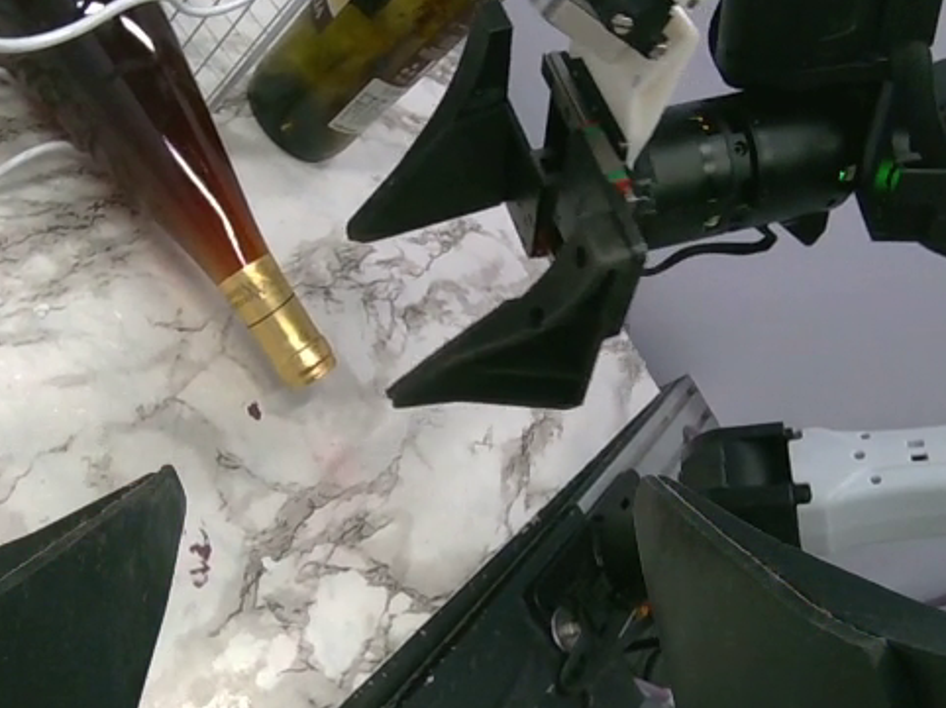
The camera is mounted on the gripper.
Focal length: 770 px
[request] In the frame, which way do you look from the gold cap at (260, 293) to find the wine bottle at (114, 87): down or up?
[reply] up
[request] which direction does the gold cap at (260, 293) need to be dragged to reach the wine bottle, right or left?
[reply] left
